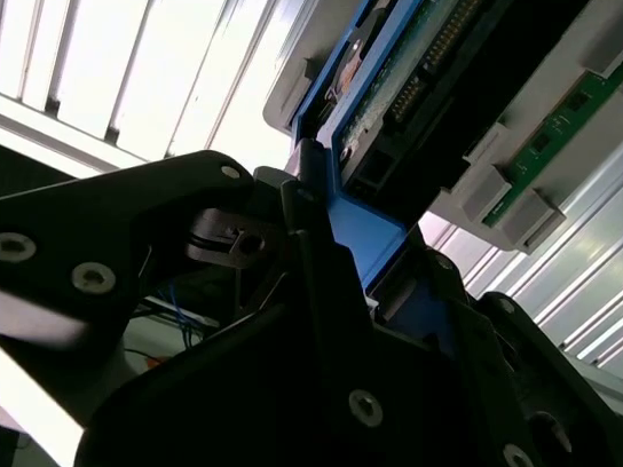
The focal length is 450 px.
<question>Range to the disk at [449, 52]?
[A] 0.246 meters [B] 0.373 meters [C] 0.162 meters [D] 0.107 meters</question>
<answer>D</answer>
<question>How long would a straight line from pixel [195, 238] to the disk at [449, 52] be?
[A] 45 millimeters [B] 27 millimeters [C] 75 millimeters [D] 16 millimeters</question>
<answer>C</answer>
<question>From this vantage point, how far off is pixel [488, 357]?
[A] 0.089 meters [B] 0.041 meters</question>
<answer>A</answer>
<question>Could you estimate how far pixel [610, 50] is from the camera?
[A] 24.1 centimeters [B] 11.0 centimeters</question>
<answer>A</answer>
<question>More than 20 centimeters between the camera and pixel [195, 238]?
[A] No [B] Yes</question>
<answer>A</answer>
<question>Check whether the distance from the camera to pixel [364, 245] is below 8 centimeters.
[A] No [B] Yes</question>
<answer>A</answer>
